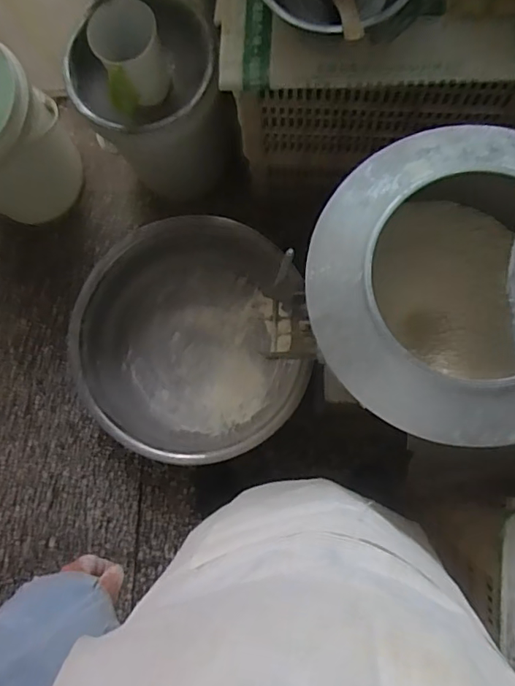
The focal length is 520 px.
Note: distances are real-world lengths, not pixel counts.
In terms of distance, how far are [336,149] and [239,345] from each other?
0.526m

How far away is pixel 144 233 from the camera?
123.3 centimetres

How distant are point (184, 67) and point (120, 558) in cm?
114.0

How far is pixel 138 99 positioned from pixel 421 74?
545 mm

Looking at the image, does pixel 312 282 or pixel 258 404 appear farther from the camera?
pixel 258 404

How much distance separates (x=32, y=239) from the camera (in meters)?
1.347

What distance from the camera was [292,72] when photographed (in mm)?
757

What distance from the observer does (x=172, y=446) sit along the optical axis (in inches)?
47.39

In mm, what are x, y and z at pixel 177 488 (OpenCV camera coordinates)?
(-200, 363, 1272)

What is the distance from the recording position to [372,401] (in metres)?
0.568

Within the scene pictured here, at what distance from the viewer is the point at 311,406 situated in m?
1.262

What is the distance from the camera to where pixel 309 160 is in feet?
3.474

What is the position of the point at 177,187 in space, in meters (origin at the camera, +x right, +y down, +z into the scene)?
(-0.204, -0.393, 1.317)

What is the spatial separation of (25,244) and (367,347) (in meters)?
1.103

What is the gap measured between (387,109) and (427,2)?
6.09 inches

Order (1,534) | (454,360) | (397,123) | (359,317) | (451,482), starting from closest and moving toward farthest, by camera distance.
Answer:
(359,317), (454,360), (397,123), (451,482), (1,534)

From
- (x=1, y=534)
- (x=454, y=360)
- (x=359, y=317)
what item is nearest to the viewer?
(x=359, y=317)

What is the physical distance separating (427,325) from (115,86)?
2.314 ft

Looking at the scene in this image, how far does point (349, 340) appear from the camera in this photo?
21.92 inches

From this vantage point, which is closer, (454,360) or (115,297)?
(454,360)

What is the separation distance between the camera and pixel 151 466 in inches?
50.44

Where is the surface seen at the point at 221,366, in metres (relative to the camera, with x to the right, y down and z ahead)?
(-0.092, 0.061, 1.317)

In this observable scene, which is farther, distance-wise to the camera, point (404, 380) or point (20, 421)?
point (20, 421)
